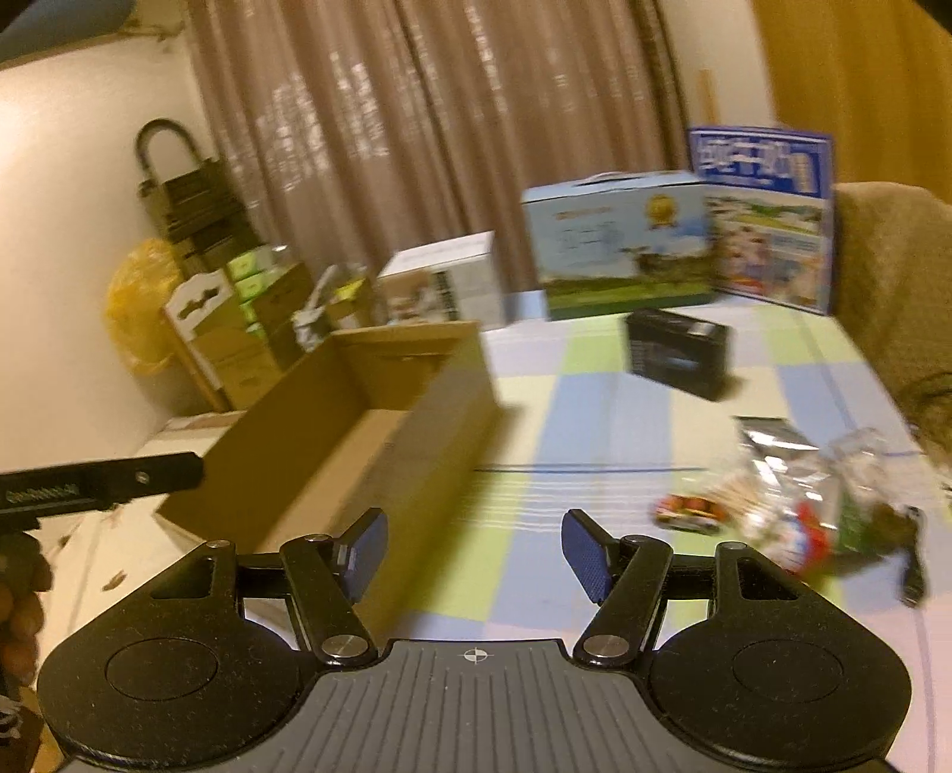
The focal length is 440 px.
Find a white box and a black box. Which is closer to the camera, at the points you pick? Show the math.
White box: at (447, 280), depth ~ 66.9 cm
Black box: at (676, 350), depth ~ 45.8 cm
Compare the depths: 45.8 < 66.9
Closer to the camera: black box
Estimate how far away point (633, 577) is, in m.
0.075
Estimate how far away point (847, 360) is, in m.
0.429
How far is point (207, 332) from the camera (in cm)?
114.3
